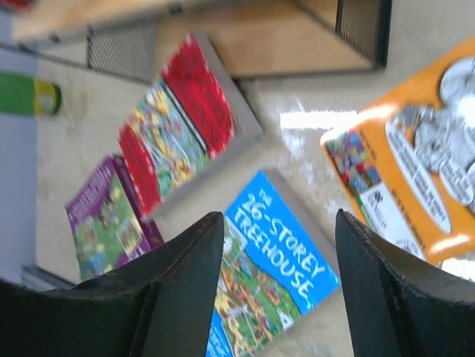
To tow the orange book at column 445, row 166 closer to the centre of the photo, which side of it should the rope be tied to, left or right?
left
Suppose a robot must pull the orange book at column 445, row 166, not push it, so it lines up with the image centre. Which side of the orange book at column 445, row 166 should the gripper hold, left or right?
left
